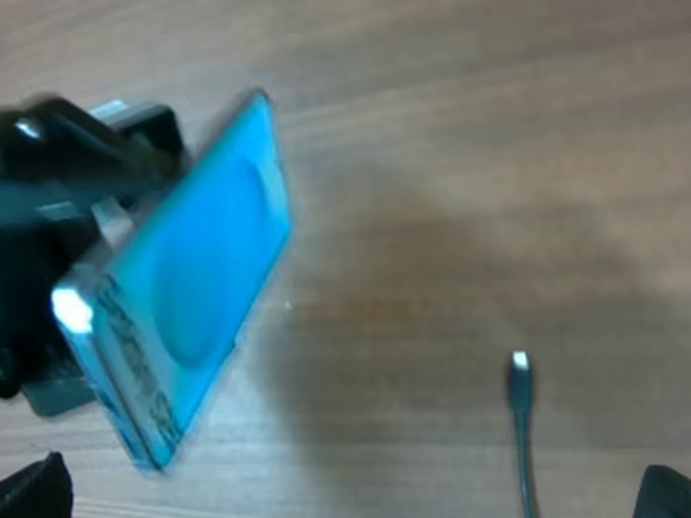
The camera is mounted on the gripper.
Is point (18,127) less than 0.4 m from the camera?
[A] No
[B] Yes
B
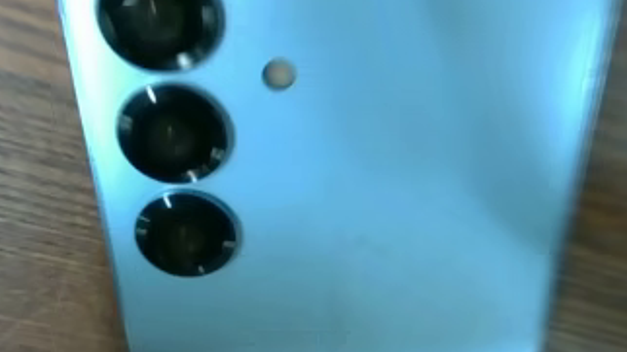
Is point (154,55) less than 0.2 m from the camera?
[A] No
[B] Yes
B
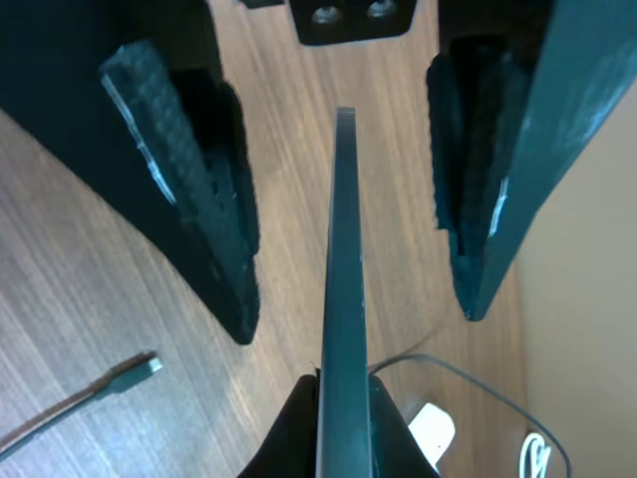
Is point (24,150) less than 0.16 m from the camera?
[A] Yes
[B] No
B
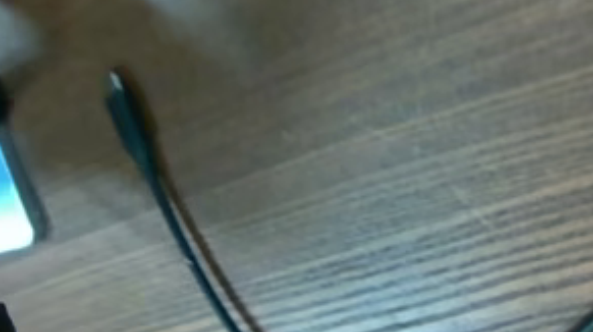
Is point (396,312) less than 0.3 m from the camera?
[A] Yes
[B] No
A
